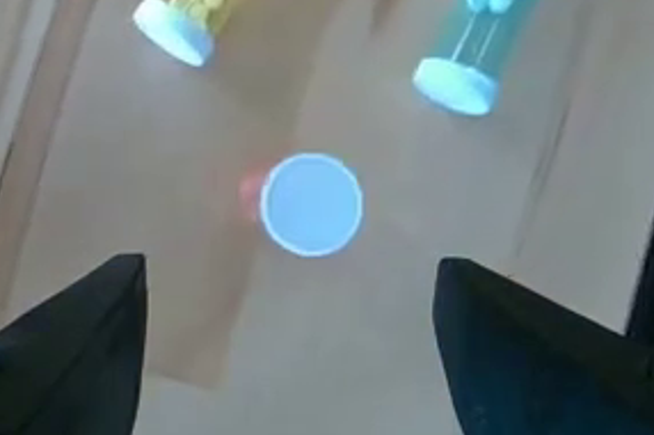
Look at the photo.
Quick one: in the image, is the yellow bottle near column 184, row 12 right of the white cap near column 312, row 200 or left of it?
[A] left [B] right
A
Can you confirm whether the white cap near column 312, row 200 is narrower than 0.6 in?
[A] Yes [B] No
B
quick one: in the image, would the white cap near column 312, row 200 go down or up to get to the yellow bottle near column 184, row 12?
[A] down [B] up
B
